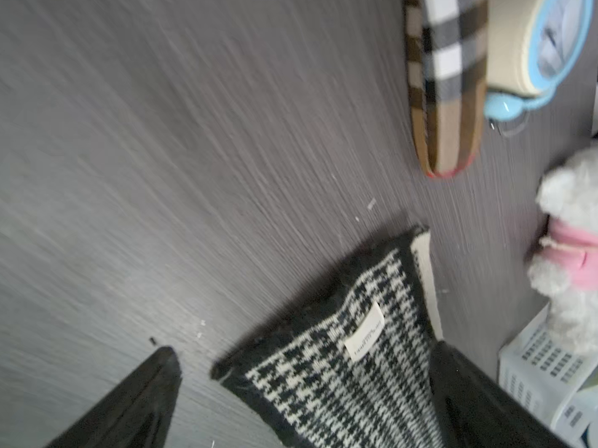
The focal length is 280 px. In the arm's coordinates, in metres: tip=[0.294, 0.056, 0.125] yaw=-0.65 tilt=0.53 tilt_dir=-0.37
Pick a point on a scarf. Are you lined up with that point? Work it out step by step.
Scarf: pixel (348, 375)
Spot straight below the gripper: (215, 237)
Error right in the image ≈ 0.112 m
Error up in the image ≈ -0.159 m
Image right, in the arm's axes = (cos(yaw), sin(yaw)) = (cos(-0.65), sin(-0.65)) = (0.796, -0.605)
Image up, in the arm's axes = (-sin(yaw), cos(yaw)) = (0.605, 0.796)
Move = error right × image right + error up × image up = 0.112 × (0.796, -0.605) + (-0.159) × (0.605, 0.796) = (-0.007, -0.194) m
Goal = tip + move = (0.294, 0.056) + (-0.007, -0.194) = (0.287, -0.138) m
Distance to move = √((-0.007)² + (-0.194)²) = 0.194 m
Lined up (within 0.02 m)? 0.194 ≥ 0.02, so no
